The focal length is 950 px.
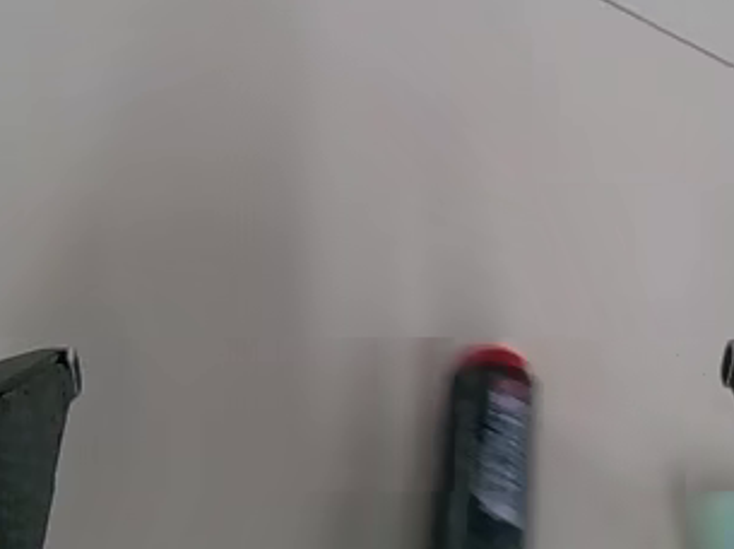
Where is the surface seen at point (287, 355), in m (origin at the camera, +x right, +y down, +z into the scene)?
(-0.016, 0.016, 0.188)

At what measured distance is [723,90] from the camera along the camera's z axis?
0.879 feet

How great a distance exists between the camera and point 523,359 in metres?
0.176

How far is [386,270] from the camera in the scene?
205 mm

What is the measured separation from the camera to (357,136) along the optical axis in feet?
0.758

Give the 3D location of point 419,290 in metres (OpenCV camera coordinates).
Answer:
(0.011, 0.003, 0.203)

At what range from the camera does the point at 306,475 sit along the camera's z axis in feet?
0.563

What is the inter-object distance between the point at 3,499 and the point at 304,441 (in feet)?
0.323

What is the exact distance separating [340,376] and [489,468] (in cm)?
3.9

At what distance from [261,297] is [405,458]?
0.151 feet

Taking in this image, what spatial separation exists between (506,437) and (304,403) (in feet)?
0.131

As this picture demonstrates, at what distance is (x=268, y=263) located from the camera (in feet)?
0.664

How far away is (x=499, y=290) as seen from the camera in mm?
204

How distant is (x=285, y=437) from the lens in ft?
0.576

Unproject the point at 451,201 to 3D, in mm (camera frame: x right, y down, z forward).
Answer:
(19, -17, 221)

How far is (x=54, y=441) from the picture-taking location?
9.7cm
